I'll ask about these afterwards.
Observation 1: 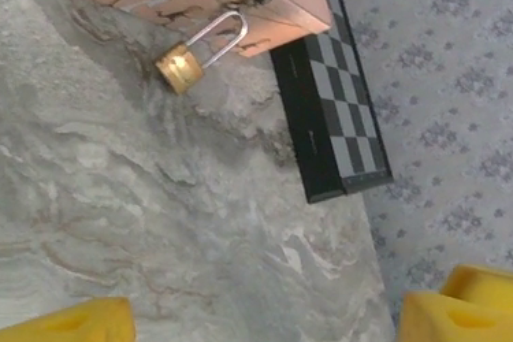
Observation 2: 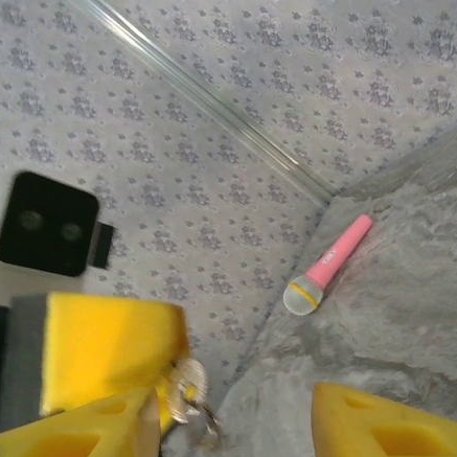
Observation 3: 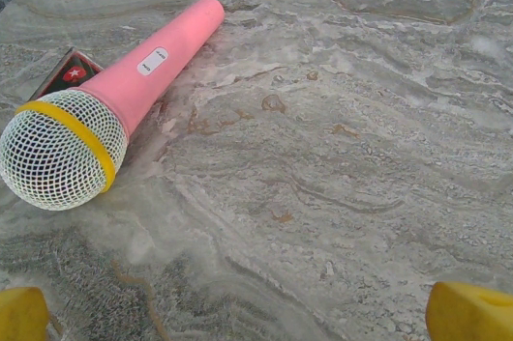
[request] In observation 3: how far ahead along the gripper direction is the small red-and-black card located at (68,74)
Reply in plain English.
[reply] The gripper's remaining advance to be level with the small red-and-black card located at (68,74) is 0.173 metres.
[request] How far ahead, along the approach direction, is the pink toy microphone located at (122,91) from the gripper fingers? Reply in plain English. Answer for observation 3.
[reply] Along the gripper's pointing direction, the pink toy microphone located at (122,91) lies ahead of the fingertips by 0.115 metres.
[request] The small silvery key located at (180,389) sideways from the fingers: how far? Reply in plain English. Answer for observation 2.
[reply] The left/right gap between the gripper fingers and the small silvery key located at (180,389) measures 0.016 metres left.
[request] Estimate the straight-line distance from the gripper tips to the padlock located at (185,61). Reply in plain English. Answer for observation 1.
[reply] Distance from the fingertips to the padlock located at (185,61): 0.294 metres.
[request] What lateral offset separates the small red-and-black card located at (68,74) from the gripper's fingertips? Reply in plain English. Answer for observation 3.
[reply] Relative to the jaws, the side-to-side position of the small red-and-black card located at (68,74) is 0.105 metres left.
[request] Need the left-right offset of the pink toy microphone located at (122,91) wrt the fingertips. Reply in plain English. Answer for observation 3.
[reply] The side-to-side move that centers the gripper on the pink toy microphone located at (122,91) is 0.055 metres left.
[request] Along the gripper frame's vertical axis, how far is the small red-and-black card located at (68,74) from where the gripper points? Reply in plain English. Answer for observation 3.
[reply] The up/down offset of the small red-and-black card located at (68,74) from the tool axis, in the tool frame, is 0.019 metres up.
